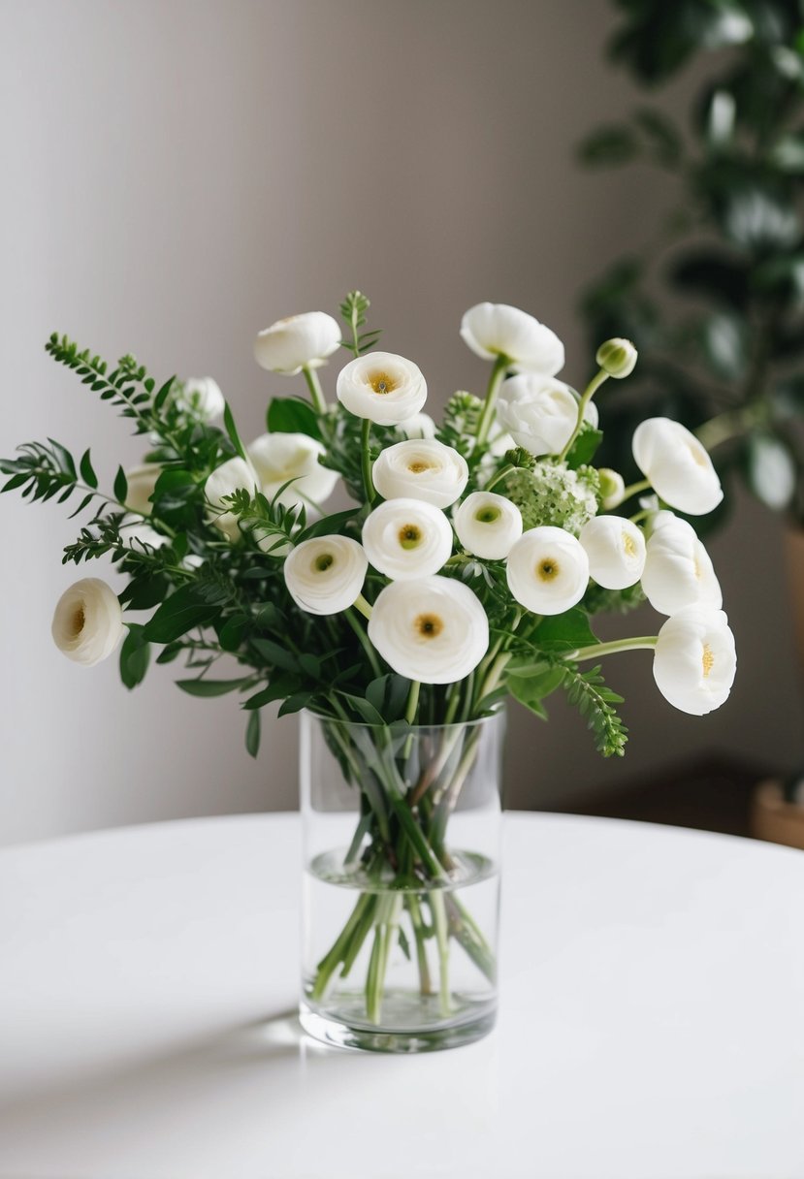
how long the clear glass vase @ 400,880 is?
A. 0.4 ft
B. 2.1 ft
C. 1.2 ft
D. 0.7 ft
D
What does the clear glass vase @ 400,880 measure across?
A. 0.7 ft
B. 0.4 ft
B
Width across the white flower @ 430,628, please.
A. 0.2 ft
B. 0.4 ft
A
